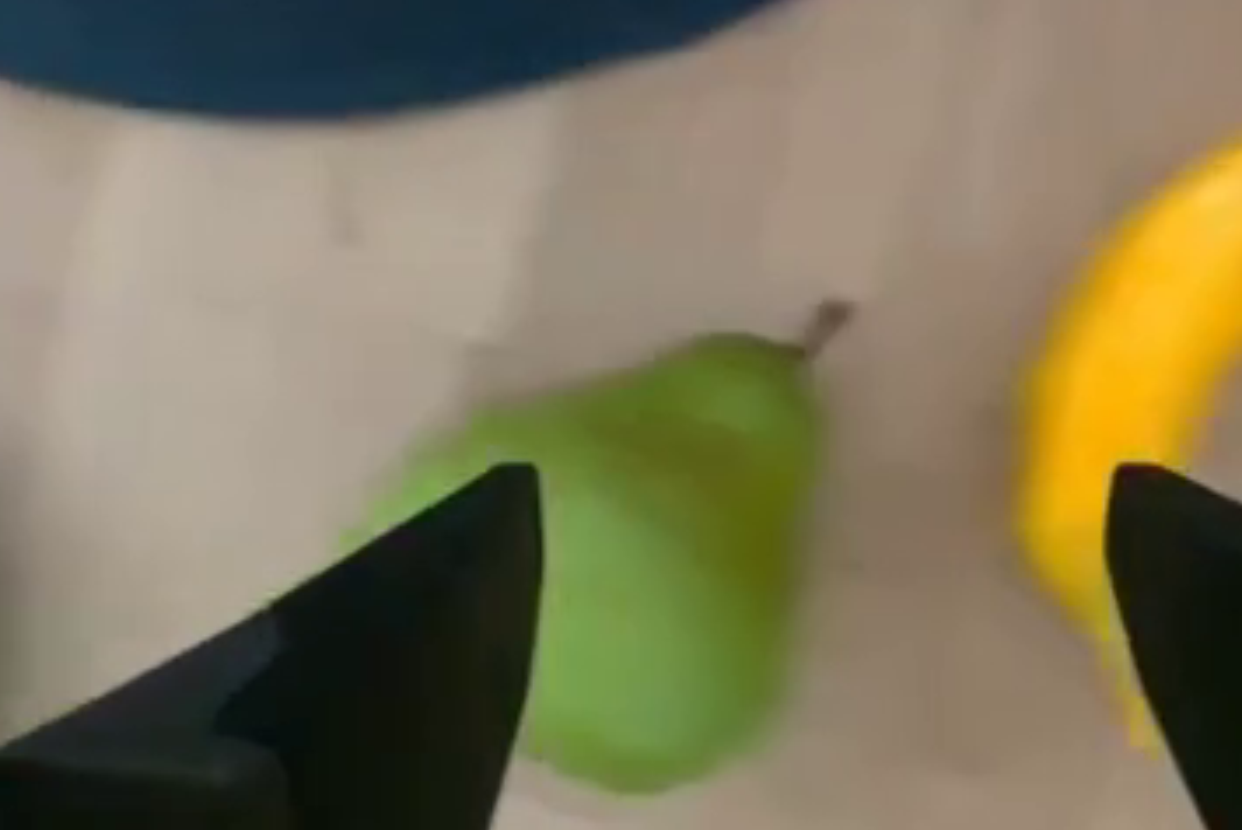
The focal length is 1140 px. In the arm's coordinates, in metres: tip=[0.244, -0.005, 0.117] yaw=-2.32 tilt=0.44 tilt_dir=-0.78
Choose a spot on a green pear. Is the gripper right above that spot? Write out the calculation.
Green pear: at (631, 548)
Going straight down, the gripper lands at: (775, 487)
Offset right in the image ≈ -0.024 m
Offset up in the image ≈ -0.008 m
Image right, in the arm's axes = (cos(yaw), sin(yaw)) = (cos(-2.32), sin(-2.32)) = (-0.681, -0.732)
Image up, in the arm's axes = (-sin(yaw), cos(yaw)) = (0.732, -0.681)
Move = offset right * image right + offset up * image up = -0.024 * (-0.681, -0.732) + (-0.008) * (0.732, -0.681) = (0.010, 0.023) m
Target = tip + move = (0.244, -0.005) + (0.010, 0.023) = (0.254, 0.018) m
Distance to move = sqrt(0.010^2 + 0.023^2) = 0.025 m
Lined up (within 0.02 m)? 0.025 >= 0.02, so no
